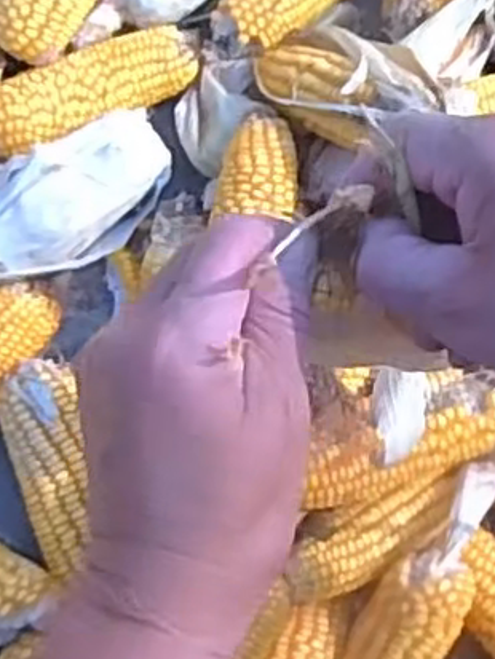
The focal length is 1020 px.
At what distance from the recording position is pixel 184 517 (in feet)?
1.00

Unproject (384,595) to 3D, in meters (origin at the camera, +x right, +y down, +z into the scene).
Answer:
(0.072, 0.137, 0.546)

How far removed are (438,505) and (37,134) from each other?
311 mm

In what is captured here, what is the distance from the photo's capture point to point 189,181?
0.62 meters

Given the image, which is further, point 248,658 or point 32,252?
point 32,252

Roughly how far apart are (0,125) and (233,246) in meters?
0.34

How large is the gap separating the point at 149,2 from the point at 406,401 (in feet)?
1.02

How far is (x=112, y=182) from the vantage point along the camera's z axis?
0.59 metres

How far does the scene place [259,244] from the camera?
1.028 ft

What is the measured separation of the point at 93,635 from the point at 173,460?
5.7cm

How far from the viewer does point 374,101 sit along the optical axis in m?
0.53

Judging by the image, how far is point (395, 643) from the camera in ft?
1.75

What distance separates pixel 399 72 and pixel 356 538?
0.812ft

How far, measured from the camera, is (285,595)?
0.53 meters

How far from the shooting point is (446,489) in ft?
1.81

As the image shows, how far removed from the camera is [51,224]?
58.8 cm

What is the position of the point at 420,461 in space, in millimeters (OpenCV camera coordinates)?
(88, 66, 523)

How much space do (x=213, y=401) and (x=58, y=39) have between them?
375mm

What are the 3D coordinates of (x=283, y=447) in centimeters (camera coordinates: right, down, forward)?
(1.1, 3.4, 30.5)
